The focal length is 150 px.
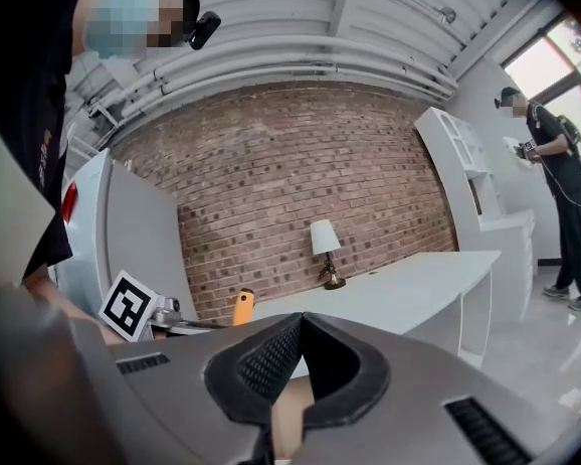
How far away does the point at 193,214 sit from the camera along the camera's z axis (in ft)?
3.09

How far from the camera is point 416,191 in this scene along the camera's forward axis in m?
1.03

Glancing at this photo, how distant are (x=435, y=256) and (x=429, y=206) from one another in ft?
1.82

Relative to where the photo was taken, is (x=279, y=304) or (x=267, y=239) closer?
(x=279, y=304)

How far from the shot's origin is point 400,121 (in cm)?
113.2

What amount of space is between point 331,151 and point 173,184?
119.4 centimetres

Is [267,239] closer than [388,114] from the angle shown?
Yes

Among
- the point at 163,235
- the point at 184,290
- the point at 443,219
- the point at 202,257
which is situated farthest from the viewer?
the point at 443,219

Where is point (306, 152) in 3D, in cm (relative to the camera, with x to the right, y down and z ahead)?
(10.6, -57.7, 102.5)

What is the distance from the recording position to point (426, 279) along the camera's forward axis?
50.5 centimetres

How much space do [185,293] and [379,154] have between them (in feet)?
5.55

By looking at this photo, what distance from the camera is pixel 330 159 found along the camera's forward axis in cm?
102.6

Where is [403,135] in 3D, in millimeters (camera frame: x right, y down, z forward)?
(1073, -956, 1105)

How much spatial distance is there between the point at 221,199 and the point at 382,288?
41.58 inches

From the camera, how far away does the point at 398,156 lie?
1.06 metres

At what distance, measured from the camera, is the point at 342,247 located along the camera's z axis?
3.108ft

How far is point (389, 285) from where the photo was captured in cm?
60.3

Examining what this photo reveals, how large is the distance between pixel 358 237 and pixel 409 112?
1675 millimetres

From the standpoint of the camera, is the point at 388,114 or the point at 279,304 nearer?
the point at 279,304

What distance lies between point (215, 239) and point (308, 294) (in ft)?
2.17

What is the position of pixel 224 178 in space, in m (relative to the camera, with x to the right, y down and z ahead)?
(-0.451, -0.366, 0.978)

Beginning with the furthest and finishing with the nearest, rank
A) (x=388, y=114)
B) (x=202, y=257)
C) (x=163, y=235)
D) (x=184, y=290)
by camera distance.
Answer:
(x=388, y=114) → (x=202, y=257) → (x=184, y=290) → (x=163, y=235)

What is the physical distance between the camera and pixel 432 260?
0.68m
